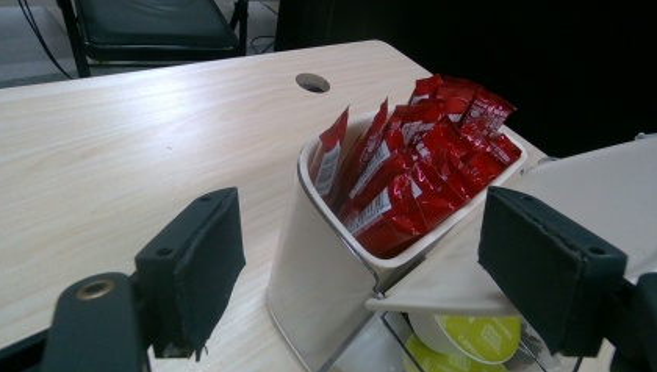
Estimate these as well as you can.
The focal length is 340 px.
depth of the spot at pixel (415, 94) 0.201m
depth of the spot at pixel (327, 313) 0.168m
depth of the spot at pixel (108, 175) 0.281m
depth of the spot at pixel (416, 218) 0.132m
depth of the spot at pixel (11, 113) 0.297m
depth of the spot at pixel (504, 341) 0.150m
